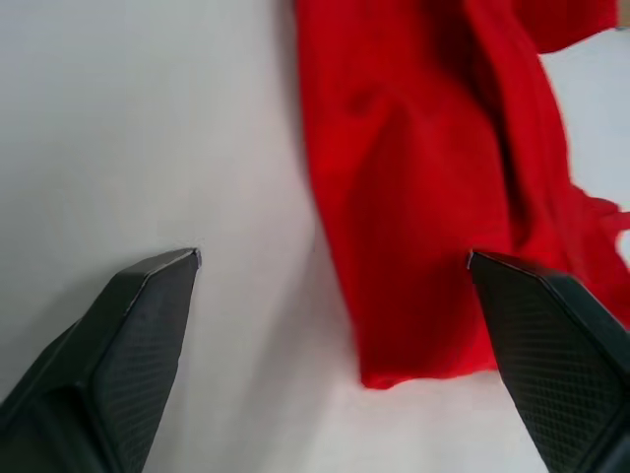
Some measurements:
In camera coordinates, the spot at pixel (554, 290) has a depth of 7 cm.
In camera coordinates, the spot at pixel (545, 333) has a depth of 7 cm.
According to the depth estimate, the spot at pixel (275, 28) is 14 cm from the camera.
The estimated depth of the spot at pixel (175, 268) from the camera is 8 cm.
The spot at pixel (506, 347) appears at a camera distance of 8 cm.
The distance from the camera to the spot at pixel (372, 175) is 12 cm.
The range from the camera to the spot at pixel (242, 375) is 10 cm.
